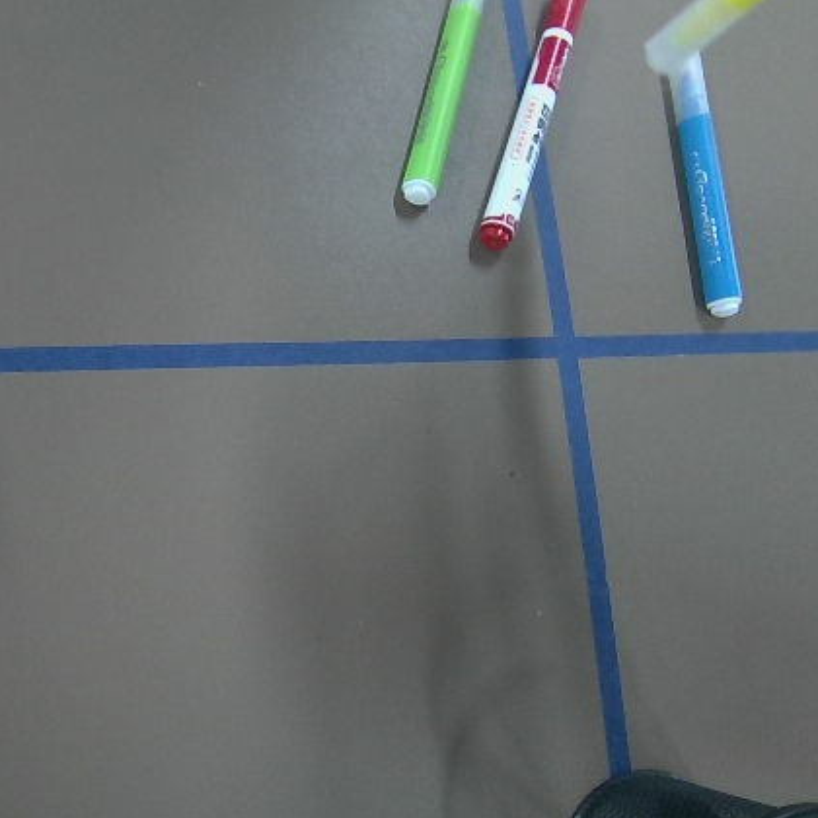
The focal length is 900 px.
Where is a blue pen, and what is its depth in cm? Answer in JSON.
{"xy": [704, 172], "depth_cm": 42.7}
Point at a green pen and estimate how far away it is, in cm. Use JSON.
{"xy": [456, 45], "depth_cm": 41.2}
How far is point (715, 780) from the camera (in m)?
0.387
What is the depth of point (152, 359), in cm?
37.0
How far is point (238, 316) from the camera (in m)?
0.380
